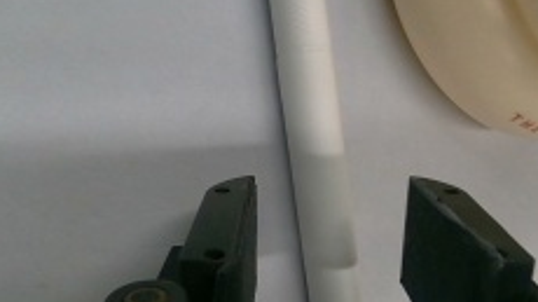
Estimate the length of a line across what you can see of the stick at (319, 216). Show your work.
Physical size ≈ 1.2 cm
Opposite edges: (298, 219), (351, 212)
Size in pixels = √((351 − 298)² + (219 − 212)²) = 53 px
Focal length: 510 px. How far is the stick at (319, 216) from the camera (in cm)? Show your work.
Depth = focal length × physical size ÷ size in pixels = 510 × 1.2 ÷ 53 = 11.5 cm
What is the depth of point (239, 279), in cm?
7.5
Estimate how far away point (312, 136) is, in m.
0.111
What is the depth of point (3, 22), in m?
0.088
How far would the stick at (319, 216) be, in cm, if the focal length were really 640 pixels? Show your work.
Depth = focal length × physical size ÷ size in pixels = 640 × 1.2 ÷ 53 = 14.5 cm
